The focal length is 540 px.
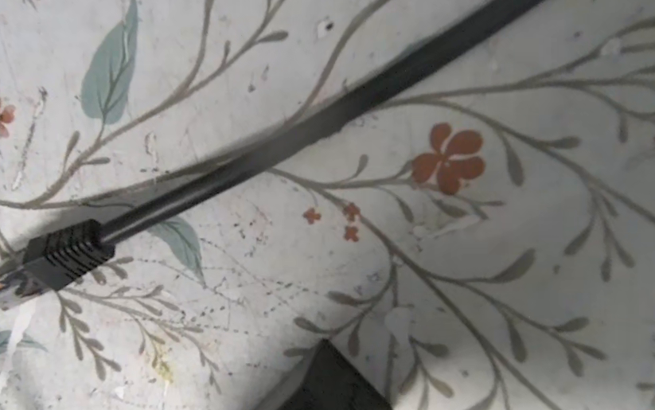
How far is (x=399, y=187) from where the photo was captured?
0.134m

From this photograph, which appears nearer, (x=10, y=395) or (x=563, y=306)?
(x=563, y=306)

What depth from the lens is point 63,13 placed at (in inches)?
5.64

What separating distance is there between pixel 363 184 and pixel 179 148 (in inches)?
1.94

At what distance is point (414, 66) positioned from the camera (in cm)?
13.0

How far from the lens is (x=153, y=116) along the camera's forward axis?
141 mm

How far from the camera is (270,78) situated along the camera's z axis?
0.137 meters

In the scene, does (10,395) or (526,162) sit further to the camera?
(10,395)

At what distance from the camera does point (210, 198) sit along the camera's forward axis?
13.9cm

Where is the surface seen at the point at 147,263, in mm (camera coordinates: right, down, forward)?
(-51, 15, 144)

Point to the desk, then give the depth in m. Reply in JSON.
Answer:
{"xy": [594, 213], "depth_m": 0.129}

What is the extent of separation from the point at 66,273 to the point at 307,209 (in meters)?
0.067

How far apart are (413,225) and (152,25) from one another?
83 millimetres

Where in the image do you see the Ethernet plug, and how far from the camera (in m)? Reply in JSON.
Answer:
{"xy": [51, 268], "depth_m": 0.135}

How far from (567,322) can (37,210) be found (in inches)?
5.63

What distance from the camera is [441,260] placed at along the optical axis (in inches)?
5.27

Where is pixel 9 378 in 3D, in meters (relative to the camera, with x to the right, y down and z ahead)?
(-0.100, 0.051, 0.152)

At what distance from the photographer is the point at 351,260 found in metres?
0.136
